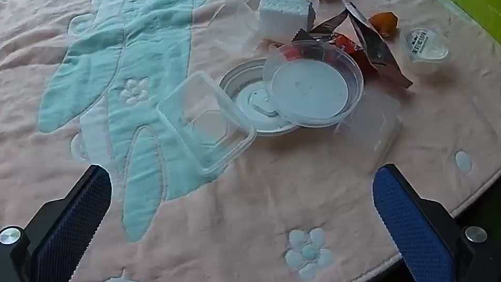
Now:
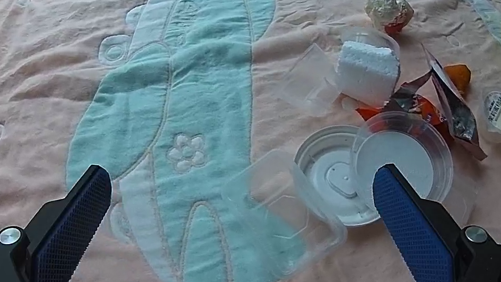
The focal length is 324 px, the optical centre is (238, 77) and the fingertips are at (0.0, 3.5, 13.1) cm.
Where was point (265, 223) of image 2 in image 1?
[194, 136]
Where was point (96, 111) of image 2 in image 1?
[64, 70]
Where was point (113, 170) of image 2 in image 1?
[75, 109]
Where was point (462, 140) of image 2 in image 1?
[379, 65]
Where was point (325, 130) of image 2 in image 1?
[248, 63]
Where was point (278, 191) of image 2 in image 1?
[205, 110]
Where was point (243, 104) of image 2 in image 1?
[182, 53]
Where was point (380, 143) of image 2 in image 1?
[297, 70]
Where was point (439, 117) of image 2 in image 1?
[353, 47]
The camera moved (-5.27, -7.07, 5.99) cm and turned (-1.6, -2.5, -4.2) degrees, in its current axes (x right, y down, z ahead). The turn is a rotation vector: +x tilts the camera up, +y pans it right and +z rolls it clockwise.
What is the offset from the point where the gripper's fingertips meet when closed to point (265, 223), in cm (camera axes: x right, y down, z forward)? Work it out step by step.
In image 1: (194, 136)
Lens distortion: too large to triangulate
Estimated depth ≈ 24.0 cm
Right of the camera ≈ 2.1 cm
Down from the camera ≈ 11.7 cm
Offset = (right, down, depth) − fingertips = (2.1, 11.7, 24.0) − (0.0, 3.5, 13.1) = (2.1, 8.2, 10.9) cm
Would the fingertips close on that exact spot? no
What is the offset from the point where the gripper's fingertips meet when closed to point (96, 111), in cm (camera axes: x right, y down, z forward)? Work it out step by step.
In image 1: (64, 70)
Lens distortion: too large to triangulate
Estimated depth ≈ 31.3 cm
Right of the camera ≈ -14.8 cm
Down from the camera ≈ 3.6 cm
Offset = (right, down, depth) − fingertips = (-14.8, 3.6, 31.3) − (0.0, 3.5, 13.1) = (-14.8, 0.1, 18.2) cm
Would the fingertips close on that exact spot? no
